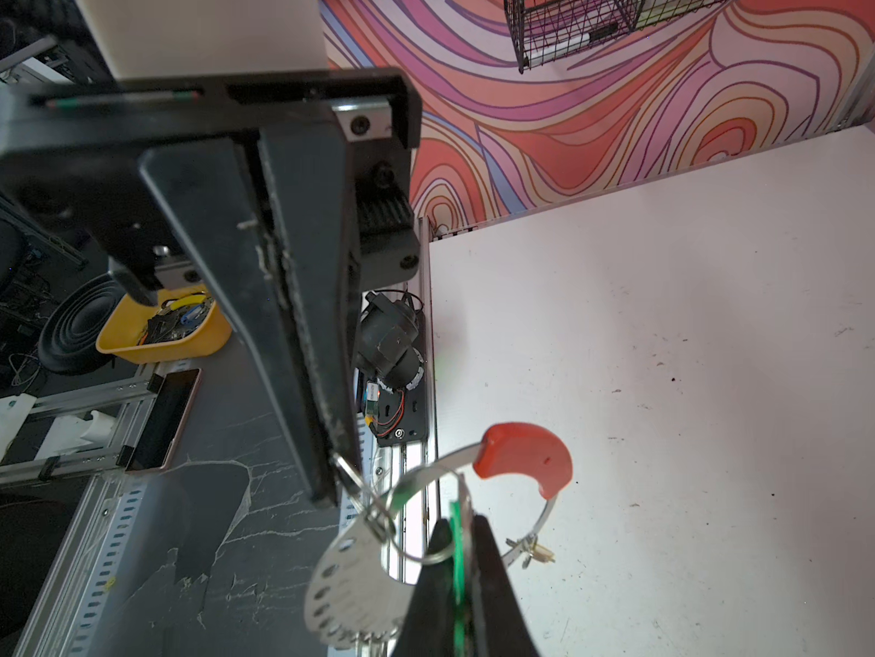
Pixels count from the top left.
whats the distance gripper tips -> the green-tagged key at (458, 546) 0.016 m.
